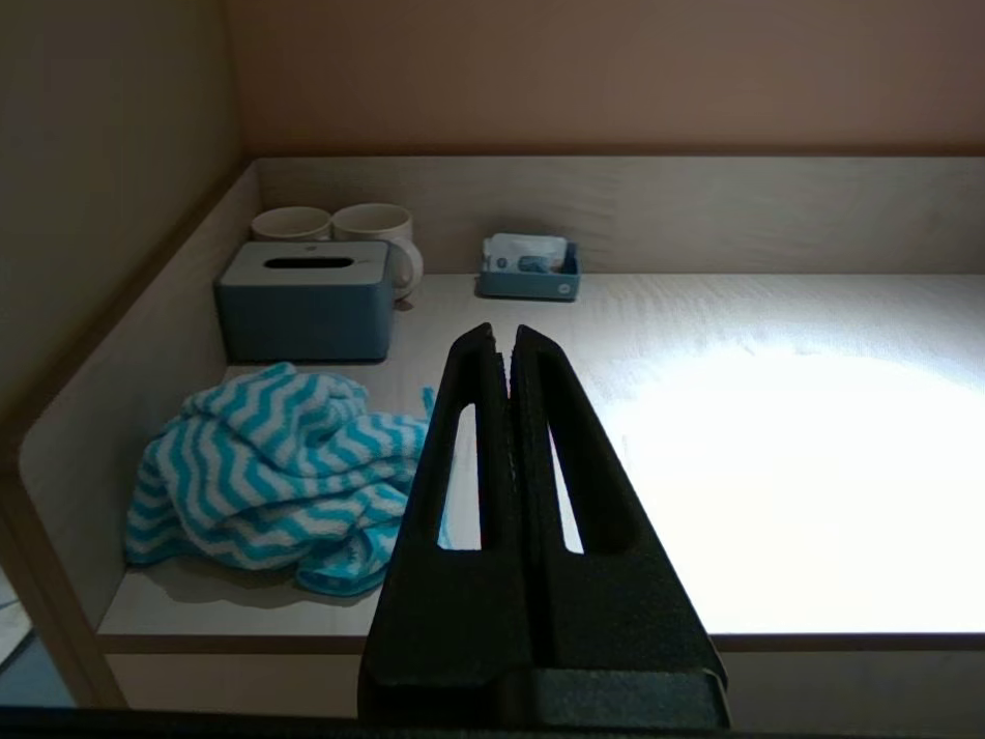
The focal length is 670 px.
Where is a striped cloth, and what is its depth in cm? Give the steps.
Location: (278, 467)
Endpoints: (262, 568), (293, 367)
Apparent size = √((293 − 262)² + (568 − 367)²) = 203 px
Real size ≈ 13.3 cm
Distance = focal length × real size ÷ apparent size = 670 × 13.3 ÷ 203 = 43.9 cm
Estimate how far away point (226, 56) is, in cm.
70.3
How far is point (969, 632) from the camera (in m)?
0.426
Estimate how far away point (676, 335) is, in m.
0.732
